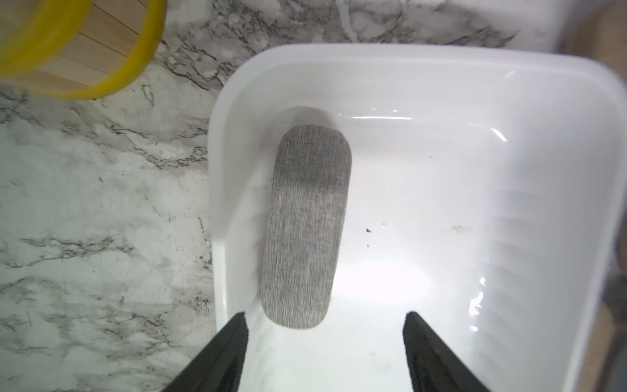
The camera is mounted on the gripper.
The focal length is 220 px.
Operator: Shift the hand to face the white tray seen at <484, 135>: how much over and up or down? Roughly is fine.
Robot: 135 millimetres to the right, 51 millimetres up
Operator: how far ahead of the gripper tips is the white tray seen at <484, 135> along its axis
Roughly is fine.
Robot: 119 millimetres
